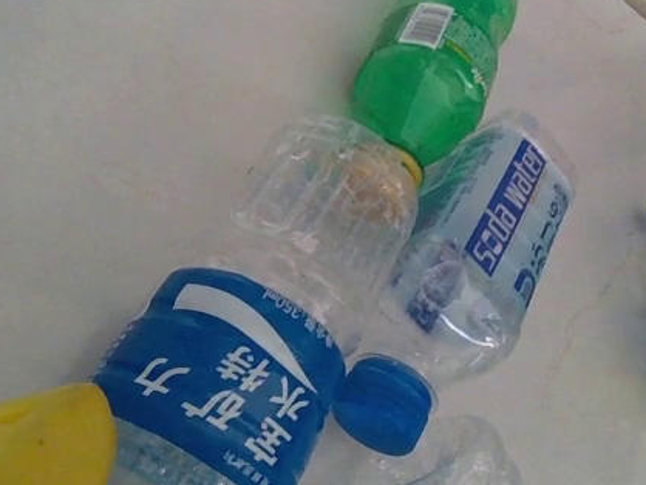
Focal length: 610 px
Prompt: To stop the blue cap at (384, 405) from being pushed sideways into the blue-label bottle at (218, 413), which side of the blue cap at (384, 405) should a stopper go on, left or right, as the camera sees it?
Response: Left.

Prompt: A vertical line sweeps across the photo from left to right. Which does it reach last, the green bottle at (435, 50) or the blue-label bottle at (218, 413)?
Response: The green bottle.

